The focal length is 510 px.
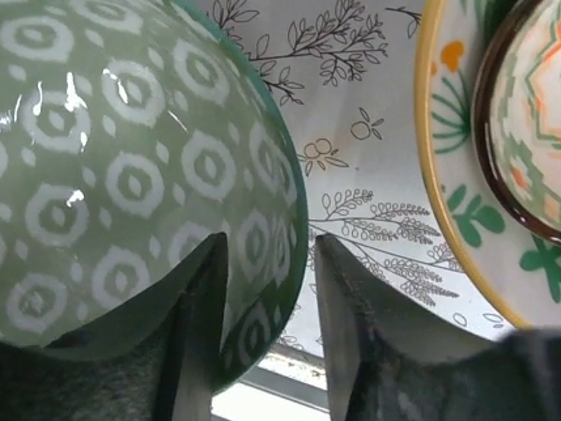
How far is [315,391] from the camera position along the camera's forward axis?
0.193 meters

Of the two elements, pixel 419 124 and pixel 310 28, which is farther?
pixel 310 28

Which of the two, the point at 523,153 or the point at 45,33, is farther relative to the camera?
the point at 45,33

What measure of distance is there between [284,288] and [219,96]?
53mm

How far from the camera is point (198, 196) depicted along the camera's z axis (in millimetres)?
155

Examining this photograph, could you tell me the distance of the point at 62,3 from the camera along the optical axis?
0.130 m

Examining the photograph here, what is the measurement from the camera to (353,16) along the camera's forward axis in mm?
147

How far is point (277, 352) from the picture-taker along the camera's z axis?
7.52 inches

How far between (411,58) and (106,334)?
11.4cm

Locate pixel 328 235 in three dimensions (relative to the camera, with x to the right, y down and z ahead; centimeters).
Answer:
(1.3, 0.7, 14.2)

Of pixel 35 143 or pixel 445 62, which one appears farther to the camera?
pixel 35 143

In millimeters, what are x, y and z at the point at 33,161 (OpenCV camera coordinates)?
(-78, -15, 158)

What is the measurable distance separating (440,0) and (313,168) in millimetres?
87

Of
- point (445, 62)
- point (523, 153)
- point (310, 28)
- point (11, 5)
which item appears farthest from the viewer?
point (310, 28)

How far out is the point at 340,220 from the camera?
16.8cm

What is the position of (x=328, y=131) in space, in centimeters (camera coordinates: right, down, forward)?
(1.5, -2.5, 16.0)

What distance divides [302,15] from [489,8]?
0.242ft

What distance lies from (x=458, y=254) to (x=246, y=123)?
6.3cm

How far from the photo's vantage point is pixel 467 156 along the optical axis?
9.3 centimetres

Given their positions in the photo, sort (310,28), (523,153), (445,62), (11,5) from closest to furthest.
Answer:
(445,62)
(523,153)
(11,5)
(310,28)

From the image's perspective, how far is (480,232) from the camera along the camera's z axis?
96mm

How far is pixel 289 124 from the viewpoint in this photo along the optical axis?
16.2 cm

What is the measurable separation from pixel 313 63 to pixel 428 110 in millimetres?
74
